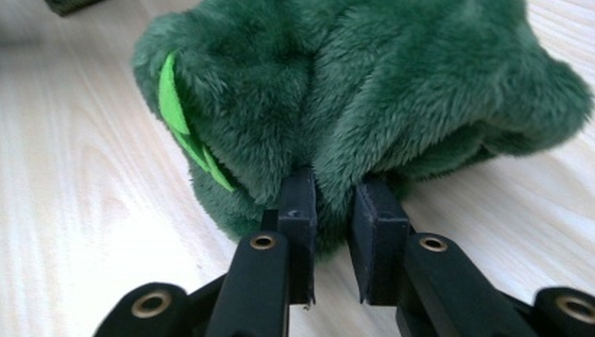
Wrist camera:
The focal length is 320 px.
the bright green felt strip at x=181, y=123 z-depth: 74 mm
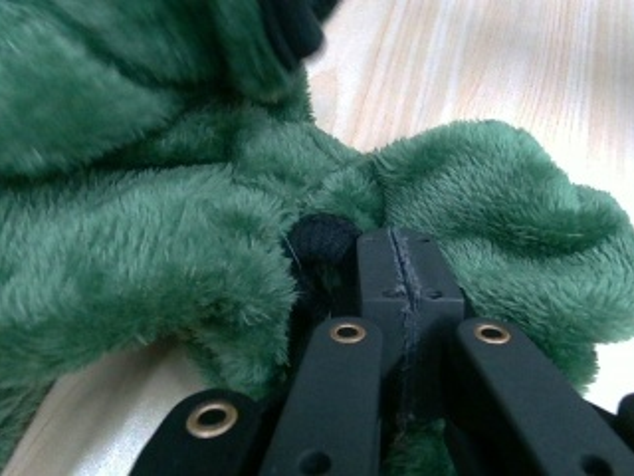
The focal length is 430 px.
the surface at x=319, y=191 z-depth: 116 mm
